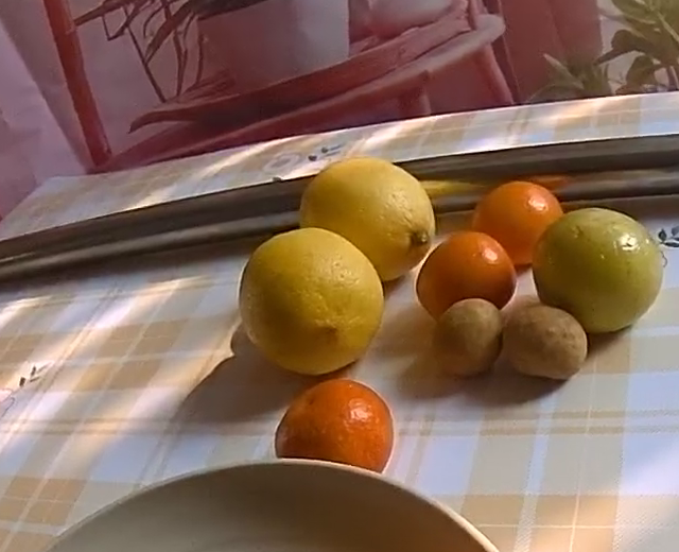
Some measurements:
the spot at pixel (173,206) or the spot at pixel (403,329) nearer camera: The spot at pixel (403,329).
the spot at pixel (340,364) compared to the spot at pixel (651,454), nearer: The spot at pixel (651,454).
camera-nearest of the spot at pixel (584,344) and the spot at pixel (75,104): The spot at pixel (584,344).
